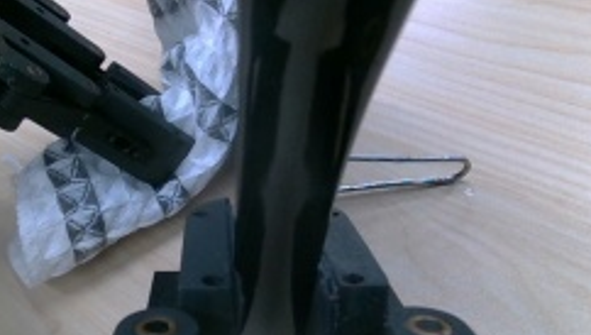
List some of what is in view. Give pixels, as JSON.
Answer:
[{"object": "thin wire stand", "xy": [411, 184]}]

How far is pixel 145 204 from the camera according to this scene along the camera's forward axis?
19.2cm

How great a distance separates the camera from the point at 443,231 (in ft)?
0.646

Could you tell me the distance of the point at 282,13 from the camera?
2.11 inches

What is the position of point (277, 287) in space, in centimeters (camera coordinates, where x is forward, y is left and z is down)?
(8.1, 0.3, 1.9)

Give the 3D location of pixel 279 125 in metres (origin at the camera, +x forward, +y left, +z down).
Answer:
(0.063, 0.002, -0.005)

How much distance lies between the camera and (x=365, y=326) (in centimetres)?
7.6

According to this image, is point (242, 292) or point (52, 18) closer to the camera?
point (242, 292)

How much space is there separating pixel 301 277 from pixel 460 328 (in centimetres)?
2.3

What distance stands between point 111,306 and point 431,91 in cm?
16.2

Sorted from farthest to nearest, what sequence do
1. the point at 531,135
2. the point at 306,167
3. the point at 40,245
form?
1. the point at 531,135
2. the point at 40,245
3. the point at 306,167

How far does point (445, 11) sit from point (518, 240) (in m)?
0.136

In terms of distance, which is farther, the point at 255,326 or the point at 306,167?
the point at 255,326

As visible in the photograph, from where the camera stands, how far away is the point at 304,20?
54 millimetres

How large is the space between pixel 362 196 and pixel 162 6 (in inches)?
4.24

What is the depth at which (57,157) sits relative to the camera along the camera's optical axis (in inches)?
7.48

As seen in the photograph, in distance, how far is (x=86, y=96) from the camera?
0.163 m

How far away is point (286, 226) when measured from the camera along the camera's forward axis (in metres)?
0.074
